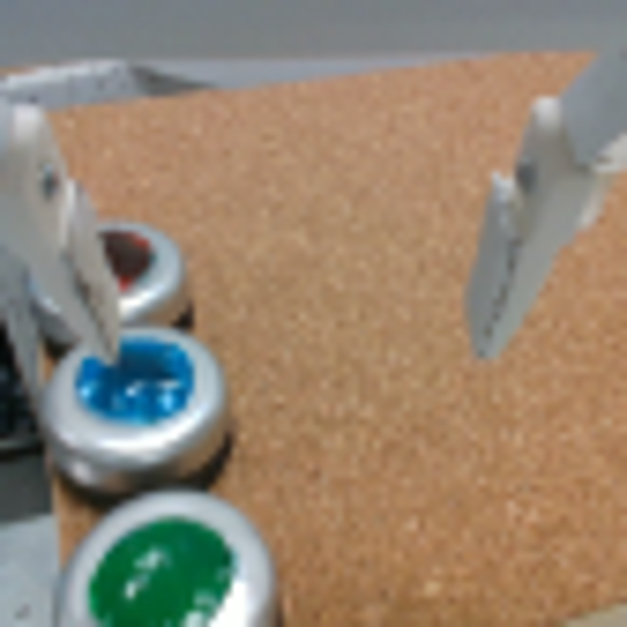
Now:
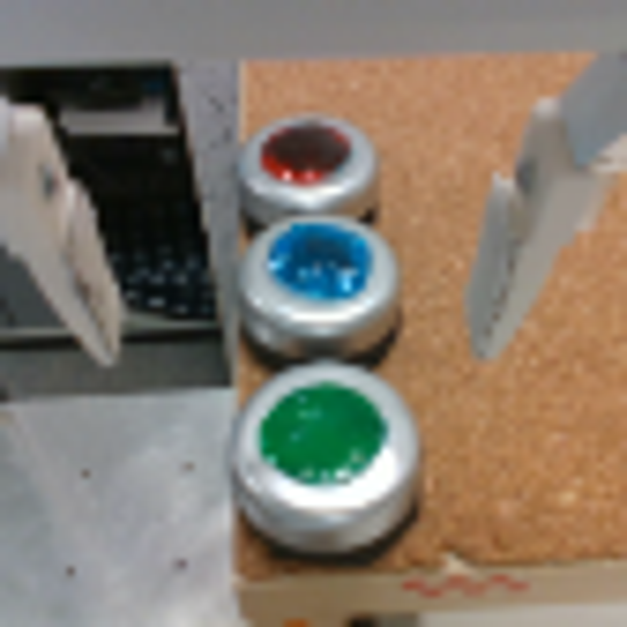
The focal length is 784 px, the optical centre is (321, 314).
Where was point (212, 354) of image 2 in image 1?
[37, 474]
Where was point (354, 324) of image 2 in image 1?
[184, 443]
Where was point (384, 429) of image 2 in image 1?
[233, 559]
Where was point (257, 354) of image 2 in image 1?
[77, 495]
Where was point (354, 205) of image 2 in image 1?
[167, 309]
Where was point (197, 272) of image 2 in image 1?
[9, 385]
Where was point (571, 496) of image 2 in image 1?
[434, 585]
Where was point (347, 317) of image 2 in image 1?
[174, 436]
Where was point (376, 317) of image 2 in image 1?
[207, 429]
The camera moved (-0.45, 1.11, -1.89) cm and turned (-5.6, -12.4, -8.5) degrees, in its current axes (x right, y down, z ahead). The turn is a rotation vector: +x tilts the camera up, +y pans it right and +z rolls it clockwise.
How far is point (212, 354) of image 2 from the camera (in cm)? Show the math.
In image 1: (37, 474)
Lens distortion: small
Without the rotation = (37, 474) rotated by (5.6, 12.4, 8.5) degrees = (206, 361)
Disparity in y = 361 - 354 = 7 px, too small to triangulate
Depth ≈ 188.4 cm
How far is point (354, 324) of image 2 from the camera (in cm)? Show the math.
In image 1: (184, 443)
Lens distortion: small
Without the rotation = (184, 443) rotated by (5.6, 12.4, 8.5) degrees = (344, 355)
Disparity in y = 355 - 324 = 31 px
Pixels from centre = 355 - 314 = 41 px
Depth = (focal length · move down - pixels from centre · move ahead) / disparity = (784 · 1.11 - 41 · (-1.89)) / 31 = (870.24 - (-77.49)) / 31 = 947.73 / 31 = 30.6 cm
